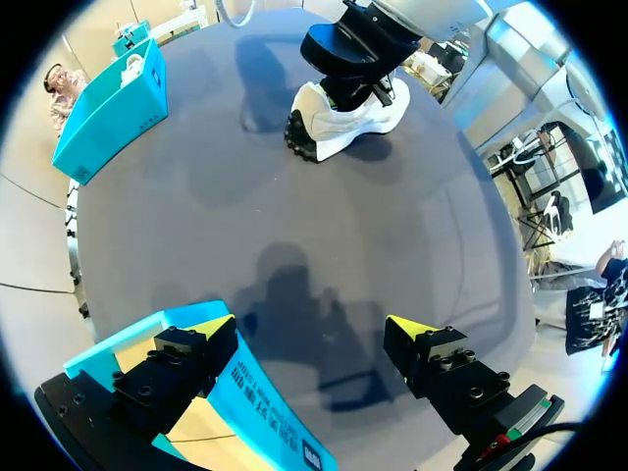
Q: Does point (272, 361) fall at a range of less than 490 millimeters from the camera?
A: Yes.
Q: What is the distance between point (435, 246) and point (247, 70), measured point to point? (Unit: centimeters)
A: About 55.8 centimeters.
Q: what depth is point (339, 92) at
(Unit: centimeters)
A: About 22.6 centimeters.
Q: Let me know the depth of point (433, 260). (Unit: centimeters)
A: About 30.2 centimeters.
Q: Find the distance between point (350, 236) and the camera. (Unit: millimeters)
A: About 297 millimeters.
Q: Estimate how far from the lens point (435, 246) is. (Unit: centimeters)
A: About 30.7 centimeters.
